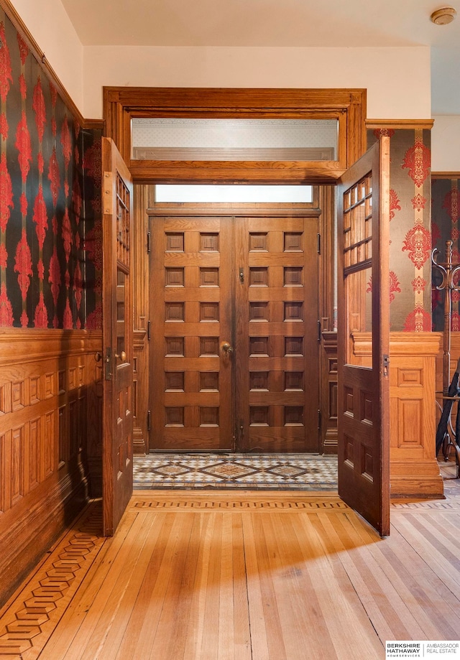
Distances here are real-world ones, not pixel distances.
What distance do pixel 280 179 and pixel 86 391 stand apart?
2022 millimetres

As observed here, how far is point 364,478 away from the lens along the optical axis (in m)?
3.10

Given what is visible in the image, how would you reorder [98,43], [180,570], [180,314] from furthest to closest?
1. [180,314]
2. [98,43]
3. [180,570]

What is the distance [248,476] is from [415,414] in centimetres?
141

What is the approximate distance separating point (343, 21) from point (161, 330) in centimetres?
299

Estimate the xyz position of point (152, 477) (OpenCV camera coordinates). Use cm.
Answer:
(-62, 118, 412)

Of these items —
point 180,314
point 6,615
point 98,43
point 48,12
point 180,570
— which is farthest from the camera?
point 180,314

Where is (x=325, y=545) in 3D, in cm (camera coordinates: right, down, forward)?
(51, 114, 274)

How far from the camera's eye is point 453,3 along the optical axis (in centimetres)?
321

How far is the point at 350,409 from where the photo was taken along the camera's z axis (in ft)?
11.0

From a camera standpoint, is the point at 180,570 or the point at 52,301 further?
the point at 52,301

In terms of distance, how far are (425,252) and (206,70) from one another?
203cm

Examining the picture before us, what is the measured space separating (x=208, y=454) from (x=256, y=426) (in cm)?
55

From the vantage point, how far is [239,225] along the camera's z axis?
5.07m

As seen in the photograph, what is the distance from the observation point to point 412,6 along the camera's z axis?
10.6 feet

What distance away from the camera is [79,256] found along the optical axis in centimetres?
361

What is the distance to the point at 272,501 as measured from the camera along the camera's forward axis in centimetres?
348

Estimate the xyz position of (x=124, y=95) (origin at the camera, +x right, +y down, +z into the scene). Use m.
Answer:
(-0.74, -1.65, 3.63)

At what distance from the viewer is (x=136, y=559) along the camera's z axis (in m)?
2.58

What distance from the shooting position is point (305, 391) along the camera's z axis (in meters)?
5.08

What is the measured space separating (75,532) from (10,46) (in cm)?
254
